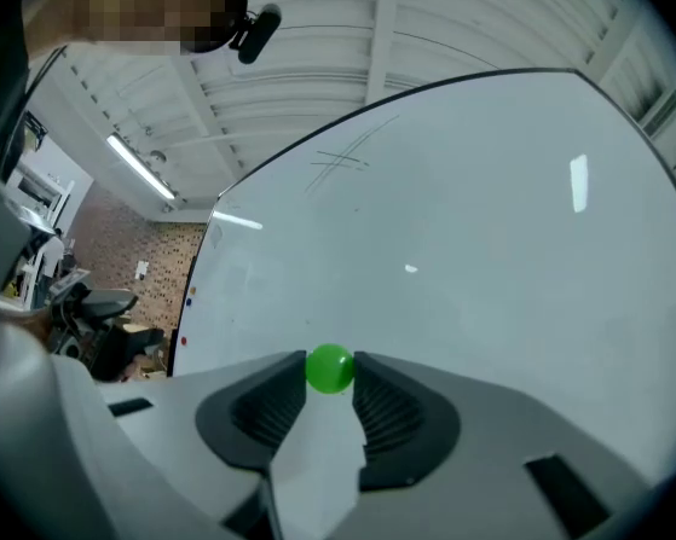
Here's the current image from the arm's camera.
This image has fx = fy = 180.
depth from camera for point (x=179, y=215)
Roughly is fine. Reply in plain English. Point (x=179, y=215) appears at a camera distance of 277cm.
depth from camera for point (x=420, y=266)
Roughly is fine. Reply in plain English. Point (x=420, y=266) appears at a camera distance of 19cm.
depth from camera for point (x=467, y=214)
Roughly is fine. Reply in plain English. Point (x=467, y=214) appears at a camera distance of 17cm.
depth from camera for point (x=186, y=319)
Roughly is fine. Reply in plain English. Point (x=186, y=319) appears at a camera distance of 49cm.
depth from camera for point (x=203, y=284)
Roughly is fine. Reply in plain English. Point (x=203, y=284) appears at a camera distance of 48cm.
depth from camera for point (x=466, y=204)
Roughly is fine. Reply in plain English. Point (x=466, y=204) appears at a camera distance of 18cm.
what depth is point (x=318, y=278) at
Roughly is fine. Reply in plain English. Seen from the camera, point (x=318, y=278) lies at a depth of 25cm.
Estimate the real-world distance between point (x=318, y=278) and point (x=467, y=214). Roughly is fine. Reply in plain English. The distance separating point (x=318, y=278) and point (x=467, y=214) is roughly 20cm.
